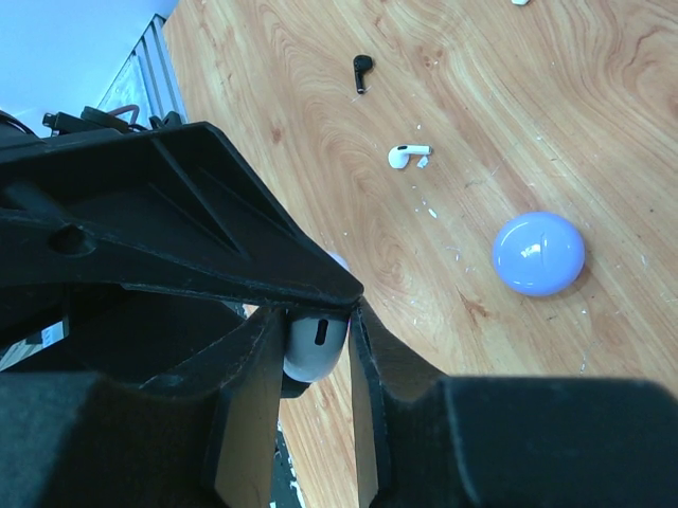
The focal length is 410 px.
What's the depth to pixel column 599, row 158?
23.8 centimetres.
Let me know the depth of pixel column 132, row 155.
12.0 centimetres.
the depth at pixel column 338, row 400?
32.7 centimetres.
